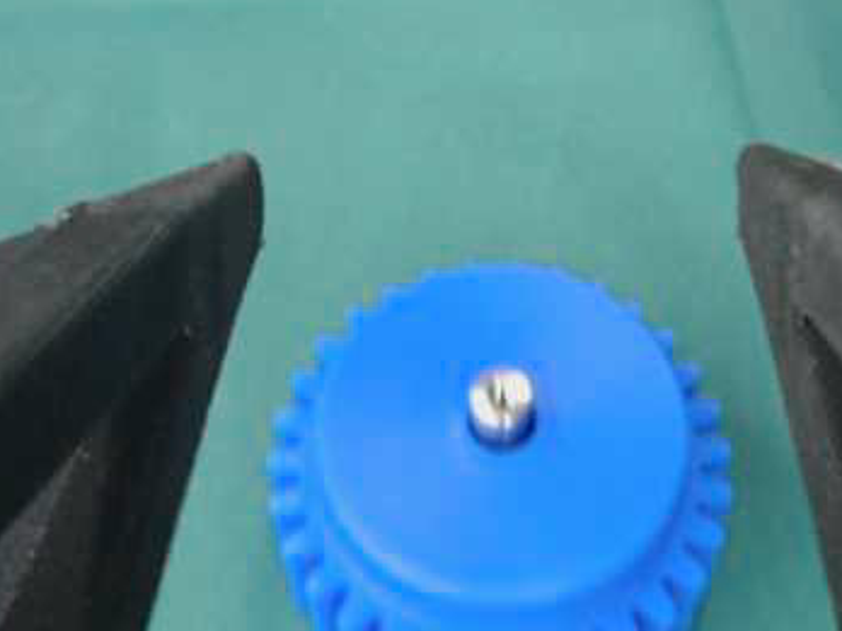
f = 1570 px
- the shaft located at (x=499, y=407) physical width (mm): 12
